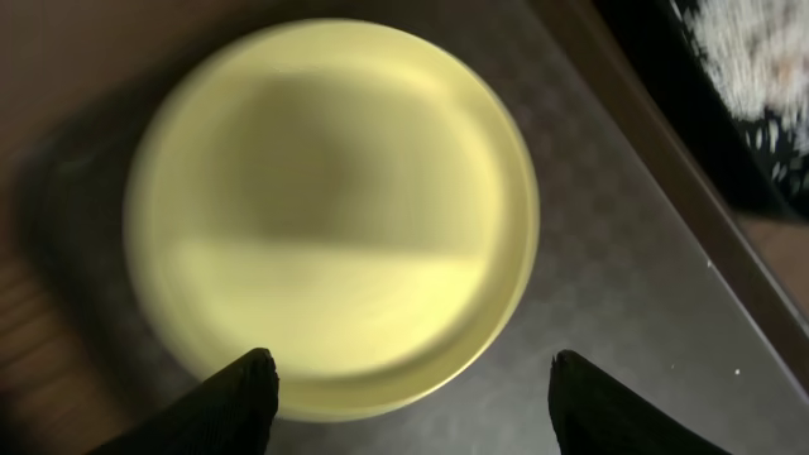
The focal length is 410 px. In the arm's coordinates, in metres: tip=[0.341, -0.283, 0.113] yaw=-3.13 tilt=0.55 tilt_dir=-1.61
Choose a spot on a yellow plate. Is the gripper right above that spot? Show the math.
Yellow plate: pixel (329, 202)
Going straight down, the gripper lands at: (399, 316)
Error right in the image ≈ -0.037 m
Error up in the image ≈ 0.057 m
Image right, in the arm's axes = (cos(yaw), sin(yaw)) = (cos(-3.13), sin(-3.13)) = (-1.000, -0.012)
Image up, in the arm's axes = (-sin(yaw), cos(yaw)) = (0.012, -1.000)
Move = error right × image right + error up × image up = -0.037 × (-1.000, -0.012) + 0.057 × (0.012, -1.000) = (0.038, -0.057) m
New position = tip + move = (0.341, -0.283) + (0.038, -0.057) = (0.379, -0.340) m
Distance to move = √(0.038² + (-0.057)²) = 0.069 m
Lined up (within 0.02 m)? 0.069 ≥ 0.02, so no
